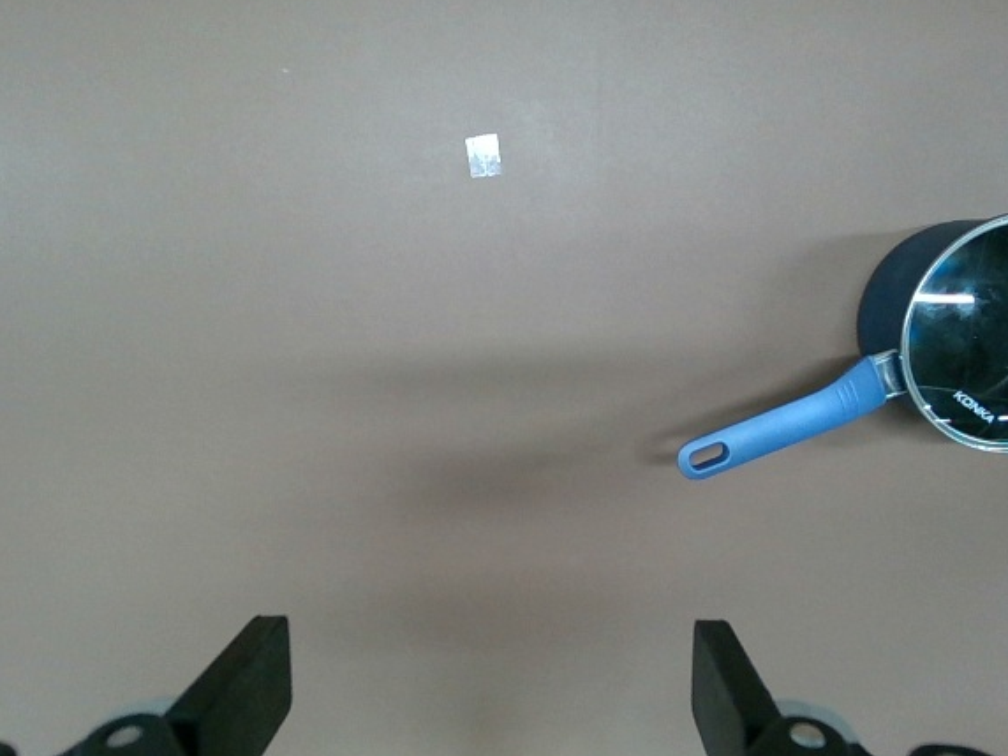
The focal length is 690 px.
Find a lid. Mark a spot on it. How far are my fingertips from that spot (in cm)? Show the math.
Where the fingertips would meet: pixel (494, 632), depth ≈ 16.4 cm
Lid: pixel (1000, 323), depth ≈ 48.1 cm
Ahead = object depth − fingertip depth = 48.1 − 16.4 = 31.7 cm
Right of the fingertips ≈ 33.9 cm
Down from the fingertips ≈ -9.8 cm
Total distance = √(ahead² + right² + down²) = √(31.7² + 33.9² + (-9.8)²) = 47.4 cm
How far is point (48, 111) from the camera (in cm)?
52.0
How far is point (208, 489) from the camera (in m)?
0.587
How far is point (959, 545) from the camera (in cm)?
59.7
